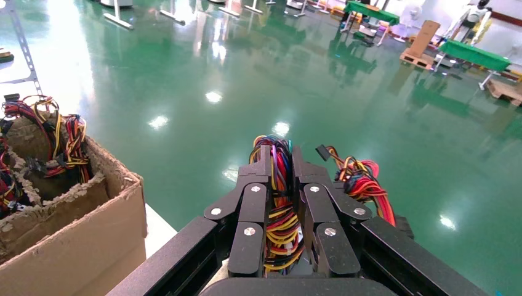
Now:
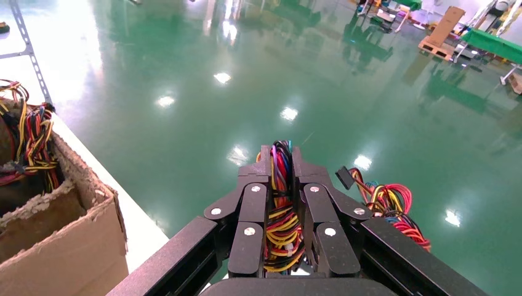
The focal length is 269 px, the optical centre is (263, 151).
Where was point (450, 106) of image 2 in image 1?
[434, 112]
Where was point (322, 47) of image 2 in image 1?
[309, 62]
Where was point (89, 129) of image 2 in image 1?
hidden
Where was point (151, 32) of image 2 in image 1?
[144, 55]
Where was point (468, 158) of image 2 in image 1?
[453, 160]
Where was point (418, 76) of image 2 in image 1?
[401, 85]
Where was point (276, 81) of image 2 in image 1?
[266, 96]
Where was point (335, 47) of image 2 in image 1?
[322, 62]
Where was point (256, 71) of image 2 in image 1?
[247, 87]
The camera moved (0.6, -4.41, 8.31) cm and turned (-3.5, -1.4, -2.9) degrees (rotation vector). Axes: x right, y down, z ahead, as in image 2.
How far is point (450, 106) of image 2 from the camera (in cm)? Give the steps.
In image 1: (434, 112)
Lens distortion: small
Corrected for the turn = (434, 112) rotated by (3.5, 1.4, 2.9) degrees = (447, 103)
Shift in x = 447 - 450 = -3 px, too small to triangulate
Depth: about 331.0 cm
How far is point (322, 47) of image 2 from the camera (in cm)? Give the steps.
In image 1: (309, 62)
Lens distortion: small
Corrected for the turn = (309, 62) rotated by (3.5, 1.4, 2.9) degrees = (322, 46)
Shift in y = 46 - 47 = -1 px, too small to triangulate
Depth: about 357.1 cm
